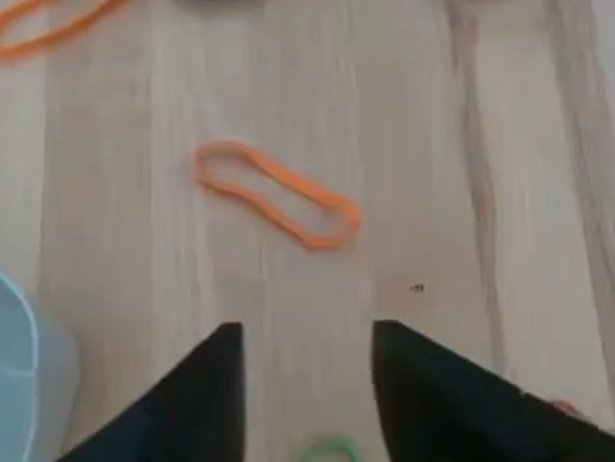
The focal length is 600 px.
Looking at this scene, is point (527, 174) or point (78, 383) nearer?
point (78, 383)

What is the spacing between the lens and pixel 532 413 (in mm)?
72

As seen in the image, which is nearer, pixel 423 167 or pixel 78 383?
pixel 78 383

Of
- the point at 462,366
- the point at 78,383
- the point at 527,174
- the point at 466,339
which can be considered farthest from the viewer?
the point at 527,174

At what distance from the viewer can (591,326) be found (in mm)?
259

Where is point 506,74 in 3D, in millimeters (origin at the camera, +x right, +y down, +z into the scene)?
(90, -72, 284)

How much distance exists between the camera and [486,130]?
276 mm

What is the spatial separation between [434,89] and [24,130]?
0.184 metres

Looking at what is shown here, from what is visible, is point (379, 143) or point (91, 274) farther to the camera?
point (379, 143)

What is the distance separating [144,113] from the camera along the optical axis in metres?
0.259

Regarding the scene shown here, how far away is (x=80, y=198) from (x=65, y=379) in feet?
0.251

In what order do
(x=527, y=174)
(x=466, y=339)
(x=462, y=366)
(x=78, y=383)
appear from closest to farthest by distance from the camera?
(x=462, y=366) < (x=78, y=383) < (x=466, y=339) < (x=527, y=174)

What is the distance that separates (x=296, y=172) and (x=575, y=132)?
12.8 centimetres

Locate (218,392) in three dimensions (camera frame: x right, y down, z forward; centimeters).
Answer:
(-1.1, 2.1, 7.6)

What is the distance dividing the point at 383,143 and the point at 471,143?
1.56 inches

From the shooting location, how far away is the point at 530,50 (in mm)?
288

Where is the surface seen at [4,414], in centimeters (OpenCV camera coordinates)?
(-11.8, 7.2, 22.2)

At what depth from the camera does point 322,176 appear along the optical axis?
261mm

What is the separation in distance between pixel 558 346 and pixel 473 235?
0.184 ft

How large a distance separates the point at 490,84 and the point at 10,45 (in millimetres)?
219

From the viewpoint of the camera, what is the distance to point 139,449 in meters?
0.060

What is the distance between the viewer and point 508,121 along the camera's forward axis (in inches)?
10.94

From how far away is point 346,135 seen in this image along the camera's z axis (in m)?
0.267
